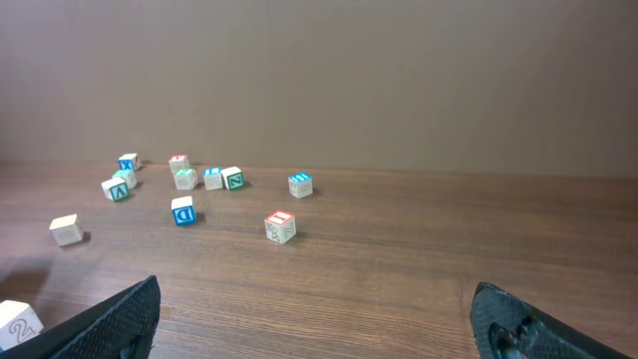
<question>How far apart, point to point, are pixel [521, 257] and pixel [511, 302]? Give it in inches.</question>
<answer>~14.0 inches</answer>
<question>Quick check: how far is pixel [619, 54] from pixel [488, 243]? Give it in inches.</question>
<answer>That's roughly 13.8 inches.</answer>
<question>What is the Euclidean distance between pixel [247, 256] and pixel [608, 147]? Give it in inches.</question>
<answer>Estimated: 23.4 inches.</answer>
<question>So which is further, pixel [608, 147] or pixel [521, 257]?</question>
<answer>It would be pixel [608, 147].</answer>
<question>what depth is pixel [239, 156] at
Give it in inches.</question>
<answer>That's 26.5 inches.</answer>
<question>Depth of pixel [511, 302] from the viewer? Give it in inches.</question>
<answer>I'd say 3.1 inches.</answer>
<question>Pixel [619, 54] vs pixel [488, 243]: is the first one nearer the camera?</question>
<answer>no</answer>
